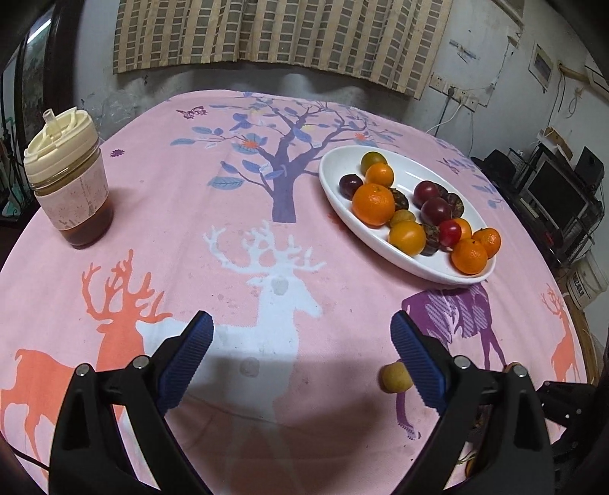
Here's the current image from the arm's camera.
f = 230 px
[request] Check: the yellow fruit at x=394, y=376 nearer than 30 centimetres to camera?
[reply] yes
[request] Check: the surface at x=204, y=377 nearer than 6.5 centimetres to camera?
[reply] no
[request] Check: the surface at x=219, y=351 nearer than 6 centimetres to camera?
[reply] no
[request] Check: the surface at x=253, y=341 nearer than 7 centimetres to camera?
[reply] no
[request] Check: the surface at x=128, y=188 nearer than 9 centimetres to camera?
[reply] no
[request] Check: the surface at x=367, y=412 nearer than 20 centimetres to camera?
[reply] yes
